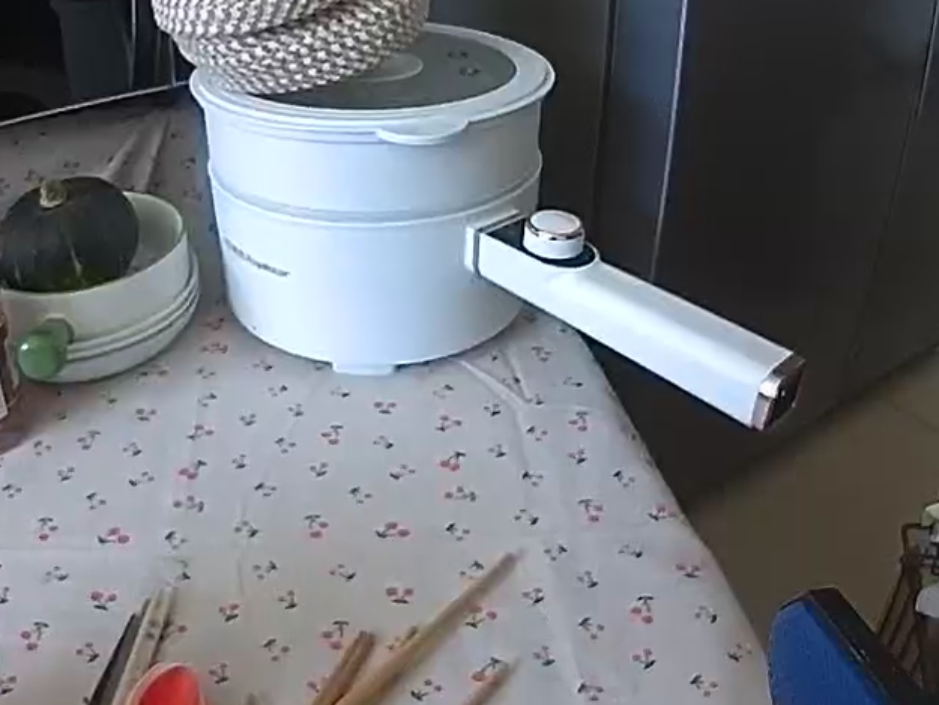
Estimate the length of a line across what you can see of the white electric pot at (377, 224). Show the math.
Physical size ≈ 20.3 cm
Edges: (479, 343), (519, 45)
Size in pixels = √((519 - 479)² + (343 - 45)²) = 301 px
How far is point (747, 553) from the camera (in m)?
0.86
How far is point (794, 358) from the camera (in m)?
0.43
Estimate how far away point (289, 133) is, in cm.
51.3
